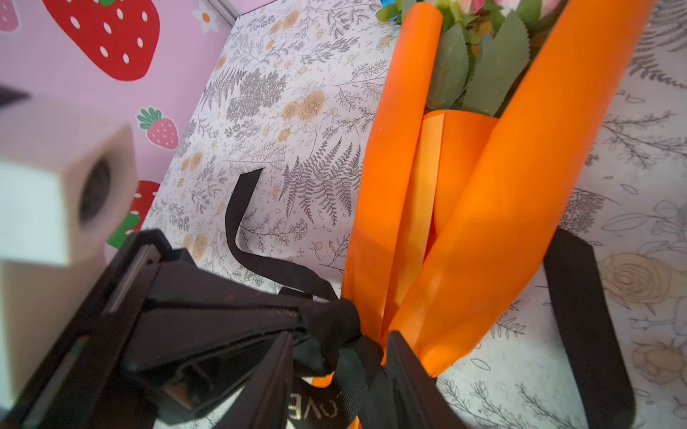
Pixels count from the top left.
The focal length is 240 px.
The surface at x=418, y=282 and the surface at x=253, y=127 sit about 36.0cm from each other.
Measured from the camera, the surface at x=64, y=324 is 9.0cm away.
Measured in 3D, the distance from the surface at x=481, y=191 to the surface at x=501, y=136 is 2.7cm.
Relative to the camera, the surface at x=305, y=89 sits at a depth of 35.5cm.
